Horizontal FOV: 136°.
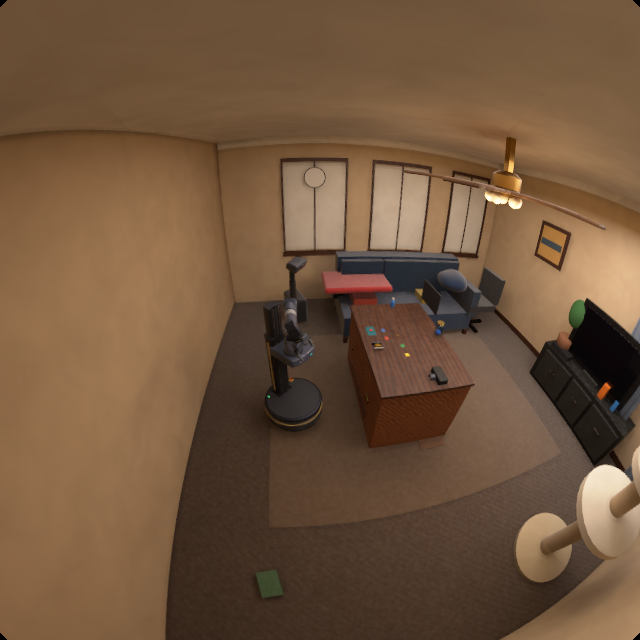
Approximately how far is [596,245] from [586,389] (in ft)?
5.960

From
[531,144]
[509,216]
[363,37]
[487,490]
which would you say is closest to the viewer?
[363,37]

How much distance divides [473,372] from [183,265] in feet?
12.346

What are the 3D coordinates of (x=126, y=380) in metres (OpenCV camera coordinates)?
(-1.286, 0.402, 1.441)

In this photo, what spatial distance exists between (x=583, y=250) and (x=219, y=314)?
528.9 centimetres

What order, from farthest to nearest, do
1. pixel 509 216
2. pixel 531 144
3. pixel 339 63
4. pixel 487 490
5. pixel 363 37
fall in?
pixel 509 216
pixel 487 490
pixel 531 144
pixel 339 63
pixel 363 37

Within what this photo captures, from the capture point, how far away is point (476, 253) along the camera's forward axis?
4.531 m

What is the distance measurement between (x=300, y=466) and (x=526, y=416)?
106.92 inches

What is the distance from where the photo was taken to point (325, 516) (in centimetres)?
180.2

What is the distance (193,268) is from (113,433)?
2039mm

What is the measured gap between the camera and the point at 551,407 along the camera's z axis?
8.232ft

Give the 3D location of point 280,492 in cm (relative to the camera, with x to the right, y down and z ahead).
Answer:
(-34.1, 149.0, 198.4)

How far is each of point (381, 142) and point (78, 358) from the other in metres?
4.362

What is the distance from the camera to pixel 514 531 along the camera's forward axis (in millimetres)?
1411

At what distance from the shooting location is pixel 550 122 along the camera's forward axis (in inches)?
28.96

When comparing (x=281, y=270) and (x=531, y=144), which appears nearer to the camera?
(x=531, y=144)

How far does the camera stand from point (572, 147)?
94.1cm

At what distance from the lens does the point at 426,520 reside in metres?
1.703

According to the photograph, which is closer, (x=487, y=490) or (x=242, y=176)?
(x=487, y=490)

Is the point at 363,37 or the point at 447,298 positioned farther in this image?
the point at 447,298

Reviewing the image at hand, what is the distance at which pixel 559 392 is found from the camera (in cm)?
242.6

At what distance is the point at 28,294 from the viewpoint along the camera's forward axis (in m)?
0.663

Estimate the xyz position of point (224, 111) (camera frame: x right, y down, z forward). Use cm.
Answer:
(-65.6, -143.2, 138.2)
